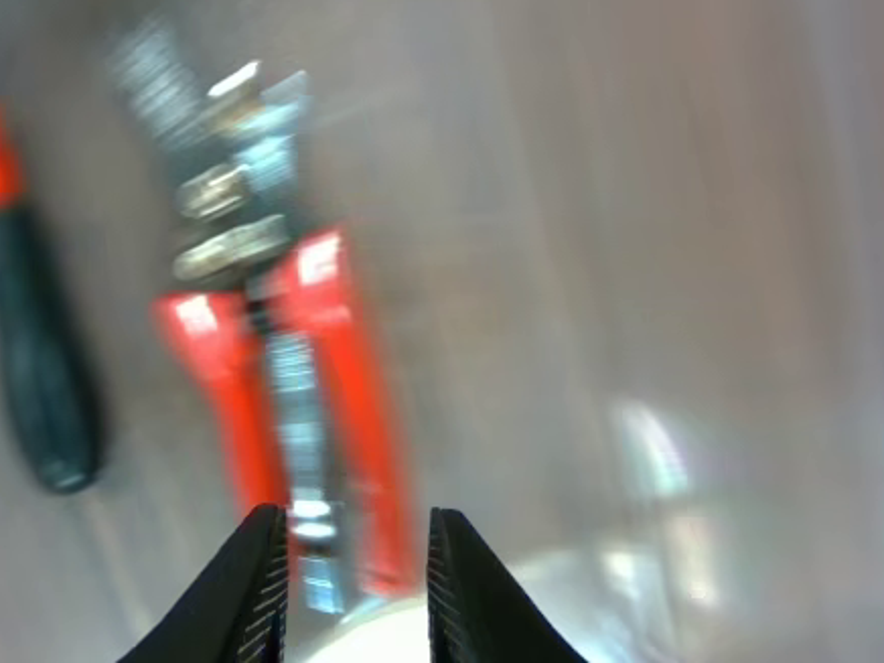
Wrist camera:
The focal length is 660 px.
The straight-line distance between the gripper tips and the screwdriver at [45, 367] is 107 mm.
